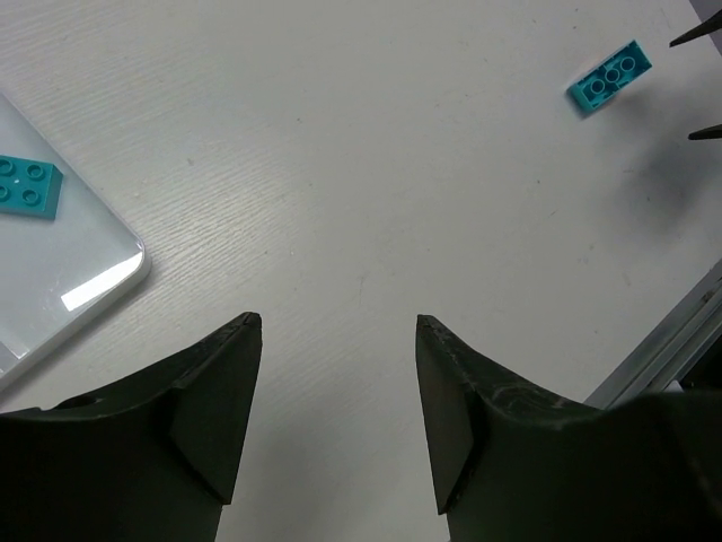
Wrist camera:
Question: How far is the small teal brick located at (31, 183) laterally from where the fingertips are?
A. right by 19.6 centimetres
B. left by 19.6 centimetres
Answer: B

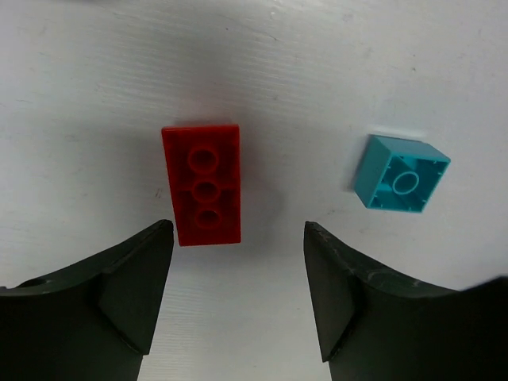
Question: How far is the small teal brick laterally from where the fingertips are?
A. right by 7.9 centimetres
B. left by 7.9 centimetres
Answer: A

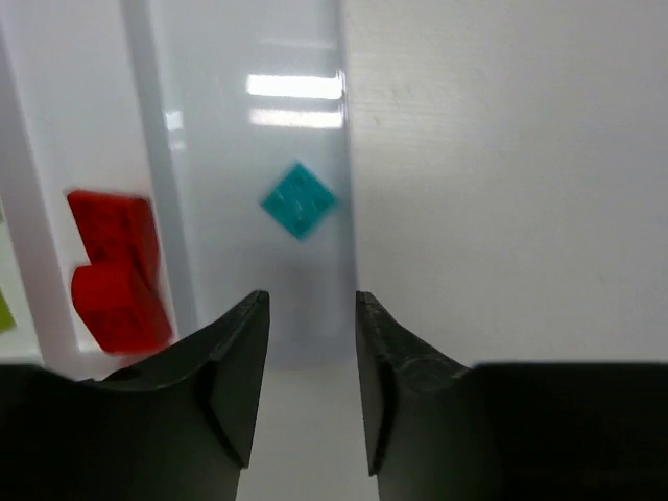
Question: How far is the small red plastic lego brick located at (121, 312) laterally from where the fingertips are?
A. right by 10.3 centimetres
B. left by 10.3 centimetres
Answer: B

